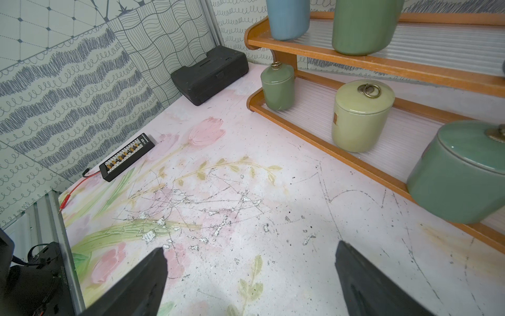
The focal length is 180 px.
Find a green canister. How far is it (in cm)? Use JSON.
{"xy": [277, 76], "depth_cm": 38.0}
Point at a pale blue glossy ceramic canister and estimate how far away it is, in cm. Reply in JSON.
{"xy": [288, 12], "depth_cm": 29.9}
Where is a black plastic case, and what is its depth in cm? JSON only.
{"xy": [200, 80], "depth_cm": 54.4}
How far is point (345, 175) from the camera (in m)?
0.310
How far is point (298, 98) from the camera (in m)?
0.452
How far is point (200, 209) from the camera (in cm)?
34.4
